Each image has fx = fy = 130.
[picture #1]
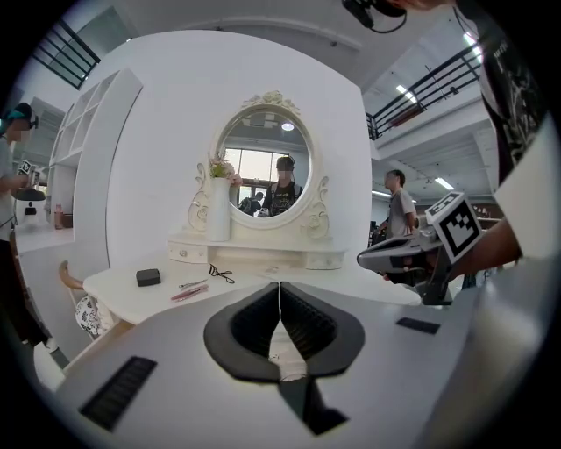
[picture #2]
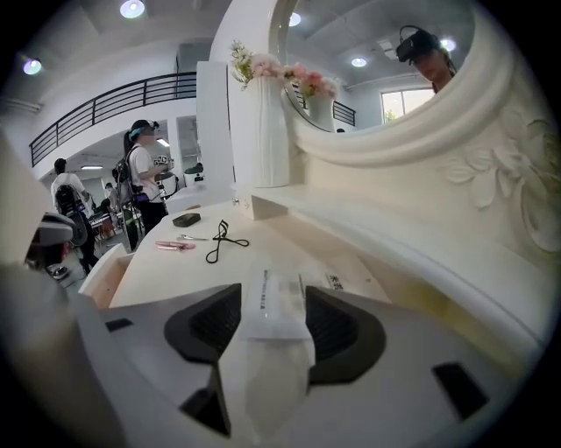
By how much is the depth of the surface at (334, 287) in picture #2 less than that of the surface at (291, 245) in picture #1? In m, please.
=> 0.407 m
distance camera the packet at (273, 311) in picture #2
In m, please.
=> 0.122 m
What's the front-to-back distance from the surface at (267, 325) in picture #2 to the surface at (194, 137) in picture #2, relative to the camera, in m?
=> 2.424 m
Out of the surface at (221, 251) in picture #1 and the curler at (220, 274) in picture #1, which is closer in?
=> the curler at (220, 274) in picture #1
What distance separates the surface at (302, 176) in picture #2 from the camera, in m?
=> 0.284 m
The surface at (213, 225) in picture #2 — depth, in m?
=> 0.333 m
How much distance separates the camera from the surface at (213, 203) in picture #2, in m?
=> 1.052 m
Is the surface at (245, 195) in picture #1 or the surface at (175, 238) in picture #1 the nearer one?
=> the surface at (175, 238) in picture #1
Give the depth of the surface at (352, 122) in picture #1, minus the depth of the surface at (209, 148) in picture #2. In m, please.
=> -0.237 m
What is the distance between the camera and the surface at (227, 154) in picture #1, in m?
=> 0.565 m
